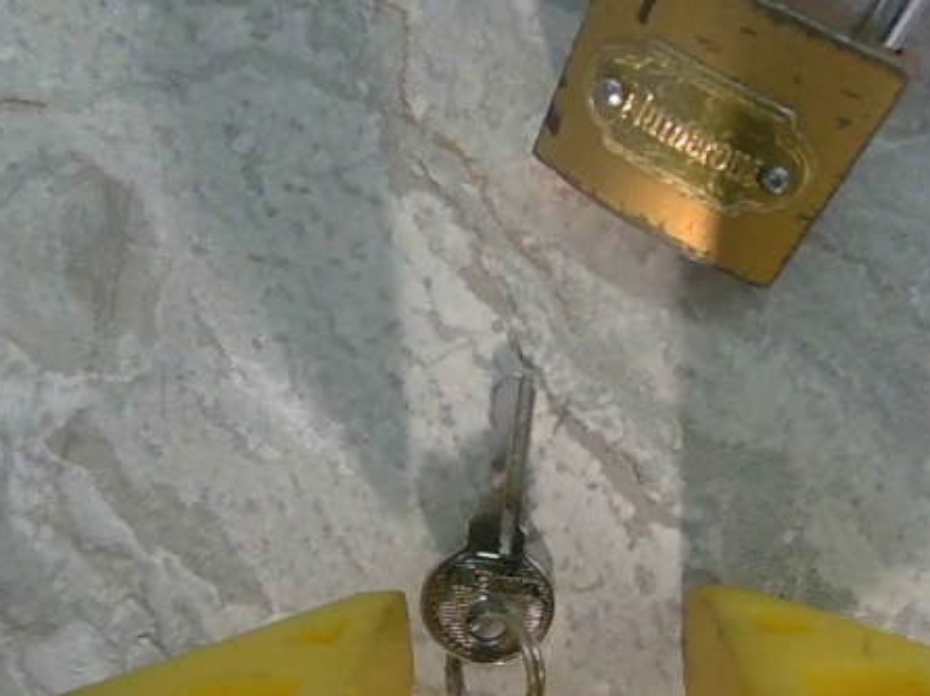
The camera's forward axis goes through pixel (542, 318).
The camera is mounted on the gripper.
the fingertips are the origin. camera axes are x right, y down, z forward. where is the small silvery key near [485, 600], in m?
(-0.008, -0.002, 0.003)
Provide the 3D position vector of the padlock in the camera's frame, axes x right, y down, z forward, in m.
(0.017, -0.020, 0.075)
